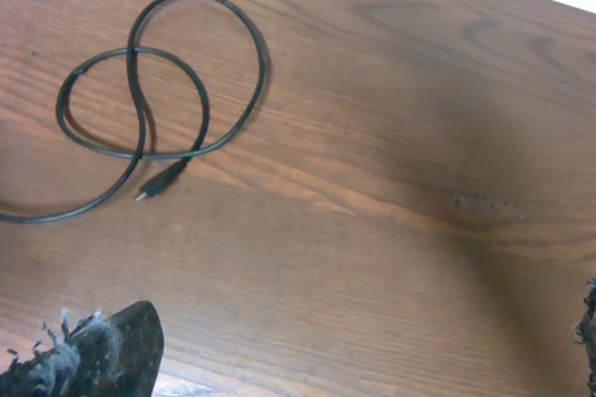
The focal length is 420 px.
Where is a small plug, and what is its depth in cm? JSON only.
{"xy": [163, 179], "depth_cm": 40.2}
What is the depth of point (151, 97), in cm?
42.9
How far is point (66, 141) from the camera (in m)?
0.40
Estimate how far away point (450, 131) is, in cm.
47.4
